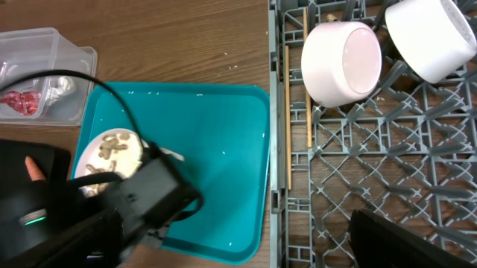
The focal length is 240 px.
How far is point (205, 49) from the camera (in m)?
0.491
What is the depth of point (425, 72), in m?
0.290
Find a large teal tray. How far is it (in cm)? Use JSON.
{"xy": [206, 120], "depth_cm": 45.8}
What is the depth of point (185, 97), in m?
0.480
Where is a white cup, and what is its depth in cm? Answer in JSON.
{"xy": [341, 49], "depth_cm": 28.4}
